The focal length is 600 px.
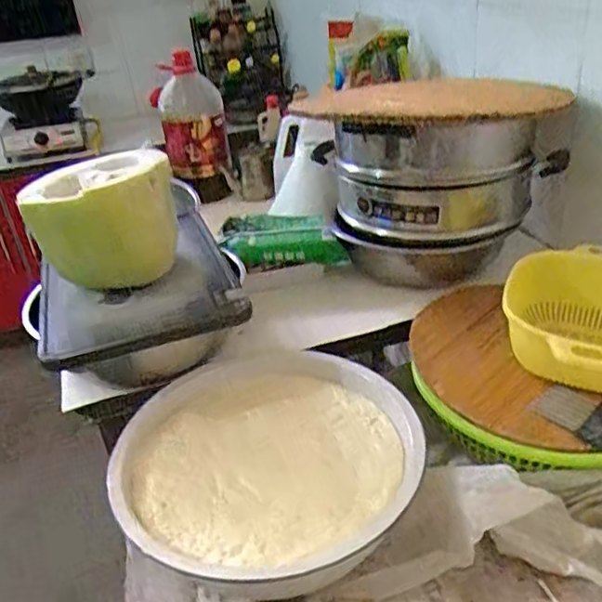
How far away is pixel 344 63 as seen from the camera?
1.40 m

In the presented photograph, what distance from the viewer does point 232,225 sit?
3.932ft

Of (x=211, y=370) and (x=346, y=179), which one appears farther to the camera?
(x=346, y=179)

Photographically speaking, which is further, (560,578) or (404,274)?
(404,274)

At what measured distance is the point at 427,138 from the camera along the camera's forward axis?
871 millimetres

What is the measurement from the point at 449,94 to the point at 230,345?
532mm

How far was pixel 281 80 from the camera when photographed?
2.52 metres

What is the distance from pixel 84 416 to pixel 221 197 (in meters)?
0.85

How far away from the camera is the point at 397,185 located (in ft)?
3.32

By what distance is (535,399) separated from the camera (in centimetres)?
82.5

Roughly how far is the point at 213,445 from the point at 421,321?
379mm

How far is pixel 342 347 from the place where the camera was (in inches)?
38.78

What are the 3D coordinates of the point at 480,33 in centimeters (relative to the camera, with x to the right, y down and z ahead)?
(36.7, -54.6, 123.4)

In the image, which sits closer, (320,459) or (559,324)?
(320,459)

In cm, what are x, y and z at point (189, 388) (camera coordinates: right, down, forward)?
(-16.2, 12.8, 88.5)

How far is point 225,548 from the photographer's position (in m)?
0.66

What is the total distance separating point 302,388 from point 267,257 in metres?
0.30

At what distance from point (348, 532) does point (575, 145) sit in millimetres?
727

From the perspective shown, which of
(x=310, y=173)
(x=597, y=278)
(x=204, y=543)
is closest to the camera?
(x=204, y=543)

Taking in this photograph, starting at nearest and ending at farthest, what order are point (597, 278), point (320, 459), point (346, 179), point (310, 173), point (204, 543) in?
point (204, 543) < point (320, 459) < point (597, 278) < point (346, 179) < point (310, 173)

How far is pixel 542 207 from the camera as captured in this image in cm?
103.2

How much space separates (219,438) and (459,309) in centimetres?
43.7

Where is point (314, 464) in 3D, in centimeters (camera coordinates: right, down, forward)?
(1.7, 20.6, 76.0)
